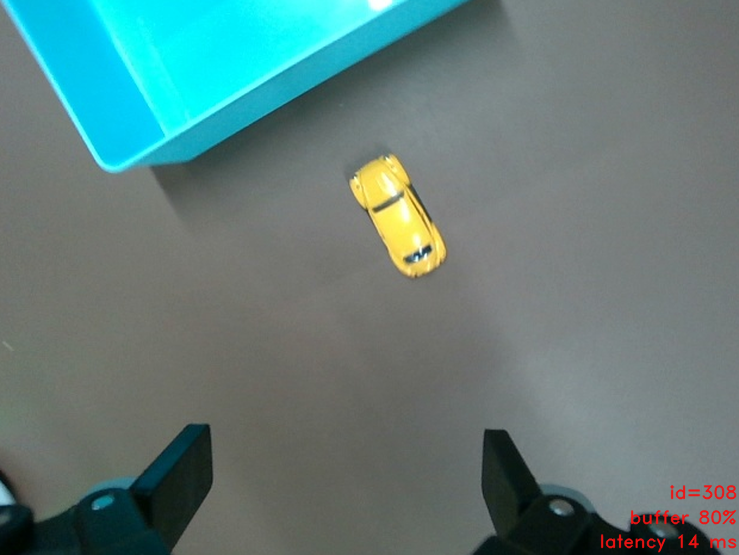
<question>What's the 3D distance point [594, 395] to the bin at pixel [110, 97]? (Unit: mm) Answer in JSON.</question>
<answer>{"value_mm": 491}</answer>
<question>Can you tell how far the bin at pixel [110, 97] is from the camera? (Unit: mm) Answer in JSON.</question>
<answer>{"value_mm": 368}</answer>
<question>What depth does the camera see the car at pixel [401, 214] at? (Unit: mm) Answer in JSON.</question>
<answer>{"value_mm": 380}</answer>
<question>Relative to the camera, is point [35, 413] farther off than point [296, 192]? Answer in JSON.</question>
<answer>{"value": true}</answer>
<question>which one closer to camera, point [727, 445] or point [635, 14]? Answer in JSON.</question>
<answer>{"value": "point [635, 14]"}</answer>
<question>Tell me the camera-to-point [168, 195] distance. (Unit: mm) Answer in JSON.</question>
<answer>{"value_mm": 430}</answer>
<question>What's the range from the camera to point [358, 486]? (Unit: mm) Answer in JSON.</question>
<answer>{"value_mm": 470}</answer>
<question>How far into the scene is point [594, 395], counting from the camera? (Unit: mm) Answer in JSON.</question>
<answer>{"value_mm": 425}</answer>
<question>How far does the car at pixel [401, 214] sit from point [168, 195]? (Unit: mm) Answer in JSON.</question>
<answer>{"value_mm": 219}</answer>
